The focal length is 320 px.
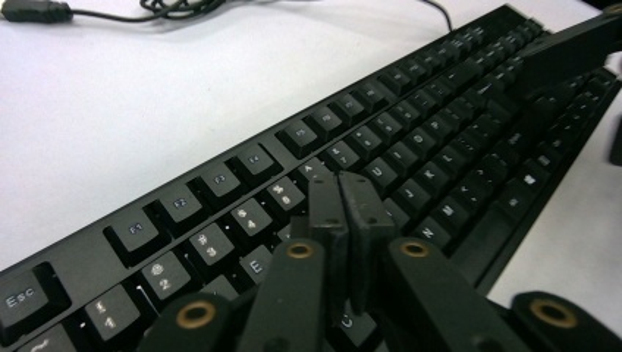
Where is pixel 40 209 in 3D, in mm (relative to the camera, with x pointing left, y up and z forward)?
(119, -14, 139)

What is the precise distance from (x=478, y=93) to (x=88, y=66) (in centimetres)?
24.9

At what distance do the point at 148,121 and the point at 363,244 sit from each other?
0.499 ft

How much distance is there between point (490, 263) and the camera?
14.9cm

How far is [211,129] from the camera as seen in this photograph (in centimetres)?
18.1

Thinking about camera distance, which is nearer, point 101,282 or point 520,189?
point 101,282

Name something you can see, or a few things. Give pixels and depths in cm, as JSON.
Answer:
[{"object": "letter keys", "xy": [410, 138], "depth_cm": 17.7}]

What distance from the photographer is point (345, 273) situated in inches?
3.03

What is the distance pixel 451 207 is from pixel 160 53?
200mm

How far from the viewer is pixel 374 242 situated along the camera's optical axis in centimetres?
7.3

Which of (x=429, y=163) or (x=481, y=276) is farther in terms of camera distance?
(x=429, y=163)

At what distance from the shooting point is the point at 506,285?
0.164 m

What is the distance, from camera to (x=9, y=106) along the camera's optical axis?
0.164m

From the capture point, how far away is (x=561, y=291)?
168 mm

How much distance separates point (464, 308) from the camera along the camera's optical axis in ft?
0.164

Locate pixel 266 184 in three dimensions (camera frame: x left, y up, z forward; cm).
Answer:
(2.0, -0.4, 14.5)

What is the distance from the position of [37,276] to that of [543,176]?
24.5cm
